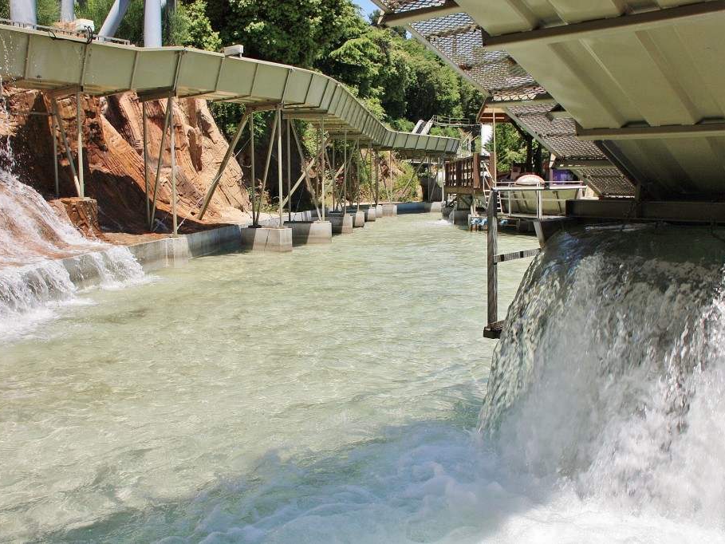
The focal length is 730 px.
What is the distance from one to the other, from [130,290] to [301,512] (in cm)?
899

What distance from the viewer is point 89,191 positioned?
18247 mm

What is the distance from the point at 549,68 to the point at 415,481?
3099mm

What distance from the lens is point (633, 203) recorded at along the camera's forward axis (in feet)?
21.9

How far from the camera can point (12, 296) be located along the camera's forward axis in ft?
33.7

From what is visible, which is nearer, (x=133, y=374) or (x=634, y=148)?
(x=634, y=148)

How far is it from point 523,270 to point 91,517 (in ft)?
40.9

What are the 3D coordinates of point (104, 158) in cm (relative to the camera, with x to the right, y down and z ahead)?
(-707, -312, 1995)

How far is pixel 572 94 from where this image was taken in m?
5.48

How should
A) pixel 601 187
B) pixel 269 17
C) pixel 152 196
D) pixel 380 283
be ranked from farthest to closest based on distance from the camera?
pixel 269 17 → pixel 152 196 → pixel 380 283 → pixel 601 187

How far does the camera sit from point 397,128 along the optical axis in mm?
56883

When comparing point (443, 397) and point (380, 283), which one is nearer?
point (443, 397)

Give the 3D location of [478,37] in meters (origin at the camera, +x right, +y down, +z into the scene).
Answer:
(0.95, -1.92, 5.97)

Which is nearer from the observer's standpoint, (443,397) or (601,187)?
(443,397)

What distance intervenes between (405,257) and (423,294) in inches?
244

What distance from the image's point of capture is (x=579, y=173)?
363 inches

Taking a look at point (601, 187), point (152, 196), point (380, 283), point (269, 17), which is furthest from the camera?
point (269, 17)

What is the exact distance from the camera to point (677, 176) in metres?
6.59

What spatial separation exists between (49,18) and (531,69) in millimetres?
23813

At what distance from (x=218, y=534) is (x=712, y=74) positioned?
14.0 ft

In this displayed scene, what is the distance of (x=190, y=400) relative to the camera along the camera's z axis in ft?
23.0

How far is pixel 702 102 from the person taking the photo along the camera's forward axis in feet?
16.7

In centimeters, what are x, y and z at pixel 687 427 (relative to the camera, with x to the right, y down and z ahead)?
(210, 100, 470)
